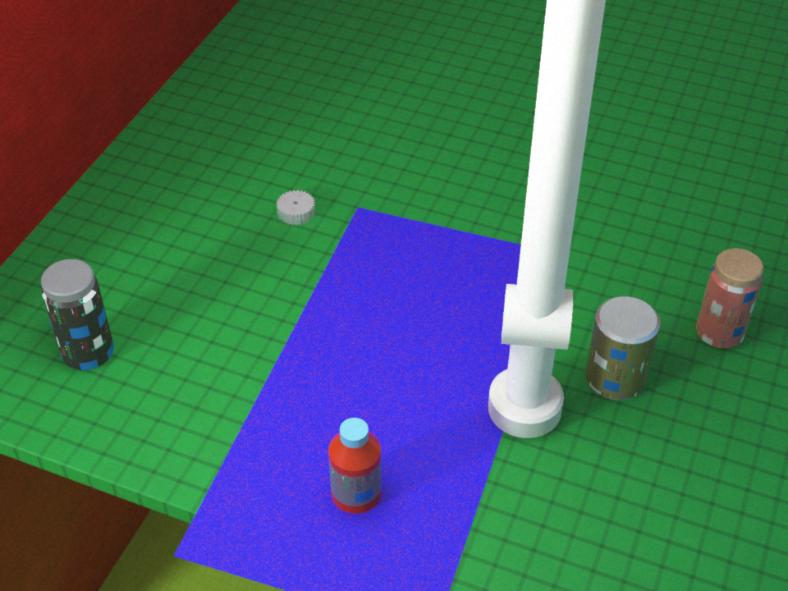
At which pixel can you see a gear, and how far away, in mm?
(295, 208), 1640 mm

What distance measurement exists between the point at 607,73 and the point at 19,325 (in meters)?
0.974

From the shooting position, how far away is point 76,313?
1.385 m

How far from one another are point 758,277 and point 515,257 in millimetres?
330

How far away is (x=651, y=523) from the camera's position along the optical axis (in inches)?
51.74

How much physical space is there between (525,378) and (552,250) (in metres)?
0.193

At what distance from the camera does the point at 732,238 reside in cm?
162.6

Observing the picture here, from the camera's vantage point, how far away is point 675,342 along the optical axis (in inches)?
58.90

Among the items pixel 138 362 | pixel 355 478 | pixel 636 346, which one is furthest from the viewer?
pixel 138 362

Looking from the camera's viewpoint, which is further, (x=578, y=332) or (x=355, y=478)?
(x=578, y=332)

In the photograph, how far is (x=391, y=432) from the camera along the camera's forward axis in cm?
139.7

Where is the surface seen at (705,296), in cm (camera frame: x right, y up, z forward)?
(38.0, -0.2, 145.9)

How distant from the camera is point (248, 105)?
5.993ft

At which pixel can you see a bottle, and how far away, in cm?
(355, 467), 126.1 cm

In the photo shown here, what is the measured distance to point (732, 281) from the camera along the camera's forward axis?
55.29 inches

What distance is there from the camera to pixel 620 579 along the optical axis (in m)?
1.266

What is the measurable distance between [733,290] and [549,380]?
0.252m

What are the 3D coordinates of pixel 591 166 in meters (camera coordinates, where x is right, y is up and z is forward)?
(0.286, 0.187, 1.730)

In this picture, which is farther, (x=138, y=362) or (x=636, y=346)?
(x=138, y=362)
